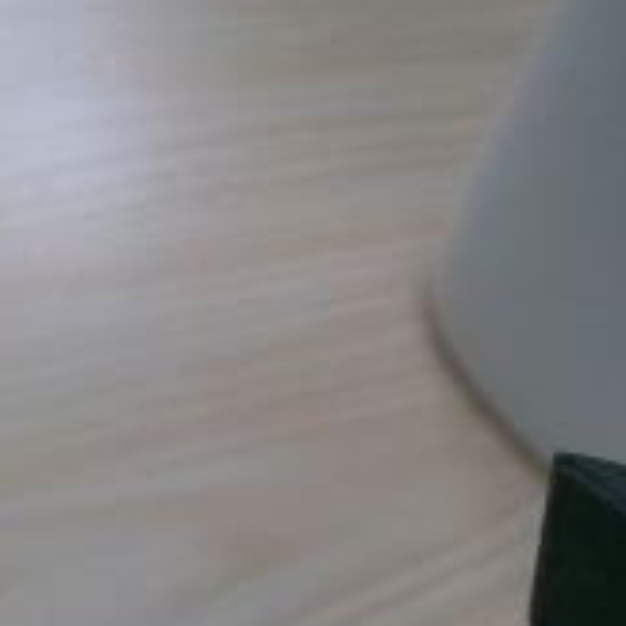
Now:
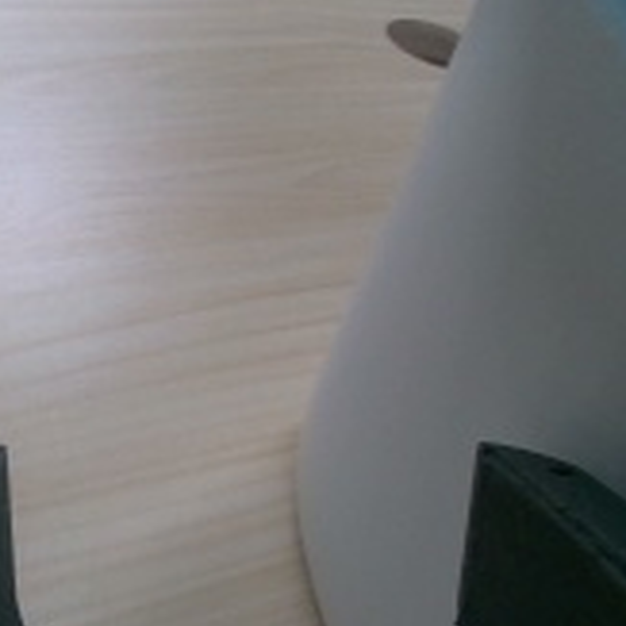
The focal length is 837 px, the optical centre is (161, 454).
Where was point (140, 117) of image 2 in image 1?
out of view
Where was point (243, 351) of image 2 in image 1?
[270, 175]
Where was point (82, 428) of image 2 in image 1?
[130, 230]
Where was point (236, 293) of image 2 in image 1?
[263, 129]
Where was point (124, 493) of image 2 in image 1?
[168, 280]
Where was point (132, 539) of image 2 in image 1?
[176, 314]
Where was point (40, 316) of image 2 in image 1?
[90, 143]
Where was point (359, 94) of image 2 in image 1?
out of view
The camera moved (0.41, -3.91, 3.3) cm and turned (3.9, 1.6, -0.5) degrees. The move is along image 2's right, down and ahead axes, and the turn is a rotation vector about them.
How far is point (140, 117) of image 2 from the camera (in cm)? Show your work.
Same point in image 1: out of view, so can't triangulate
Depth: about 29.1 cm
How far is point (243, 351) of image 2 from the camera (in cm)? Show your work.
Same point in image 1: (270, 175)
Lens distortion: small
Without the rotation = (270, 175) rotated by (-3.9, -1.6, 0.5) degrees = (247, 239)
Parallax in y = 239 - 351 = -112 px
Pixels from centre = 239 - 454 = -215 px
Depth = (focal length * move down - pixels from centre * move ahead) / parallax = (837 * (-3.91) - (-215) * 3.3) / (-112) = (-3272.67 - (-709.5)) / (-112) = -2563.17 / (-112) = 22.9 cm
